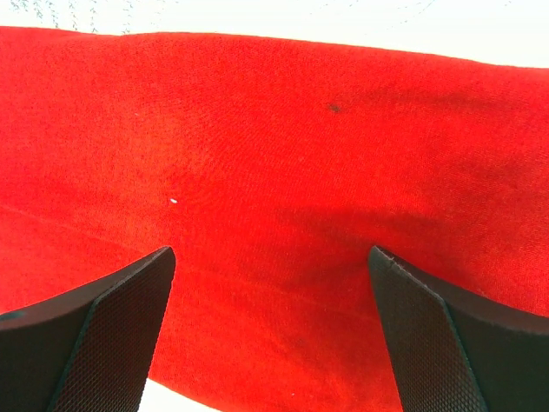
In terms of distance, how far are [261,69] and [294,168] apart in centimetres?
4.5

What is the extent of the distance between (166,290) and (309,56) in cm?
11.2

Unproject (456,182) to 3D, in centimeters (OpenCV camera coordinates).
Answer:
(7.1, -0.9, 13.3)

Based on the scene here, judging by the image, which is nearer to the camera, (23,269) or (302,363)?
(302,363)

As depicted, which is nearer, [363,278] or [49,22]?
[363,278]

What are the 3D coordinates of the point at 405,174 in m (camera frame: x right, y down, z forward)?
(0.053, -0.013, 0.137)

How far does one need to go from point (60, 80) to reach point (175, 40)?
7.5 centimetres

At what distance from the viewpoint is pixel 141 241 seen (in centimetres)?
18.4

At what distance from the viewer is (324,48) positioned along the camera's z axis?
136mm

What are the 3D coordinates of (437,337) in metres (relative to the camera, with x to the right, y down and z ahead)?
(0.042, 0.034, 0.086)

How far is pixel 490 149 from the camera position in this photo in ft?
0.41

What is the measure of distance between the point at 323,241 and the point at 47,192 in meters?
0.16

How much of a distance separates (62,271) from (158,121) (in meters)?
0.12

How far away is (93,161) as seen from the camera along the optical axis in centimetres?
18.3

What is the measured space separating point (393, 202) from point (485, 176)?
0.04 m

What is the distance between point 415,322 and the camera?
9.9 centimetres

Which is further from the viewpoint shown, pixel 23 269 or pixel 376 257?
pixel 23 269

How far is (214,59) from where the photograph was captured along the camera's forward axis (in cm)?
15.3

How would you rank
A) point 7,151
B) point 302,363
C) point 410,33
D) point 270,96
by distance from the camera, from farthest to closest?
point 7,151 > point 302,363 > point 270,96 > point 410,33

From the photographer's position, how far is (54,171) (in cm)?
19.1

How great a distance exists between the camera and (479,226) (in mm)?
134

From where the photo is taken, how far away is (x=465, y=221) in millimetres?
135

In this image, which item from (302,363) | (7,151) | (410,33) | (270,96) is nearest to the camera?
(410,33)
